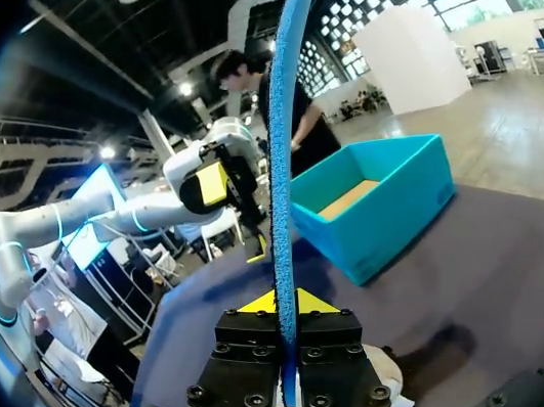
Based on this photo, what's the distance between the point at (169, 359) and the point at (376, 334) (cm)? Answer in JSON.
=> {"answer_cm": 50}
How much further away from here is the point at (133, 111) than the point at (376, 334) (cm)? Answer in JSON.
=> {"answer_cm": 475}
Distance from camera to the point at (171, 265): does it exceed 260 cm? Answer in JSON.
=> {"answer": true}
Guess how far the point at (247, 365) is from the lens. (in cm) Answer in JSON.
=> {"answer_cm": 6}
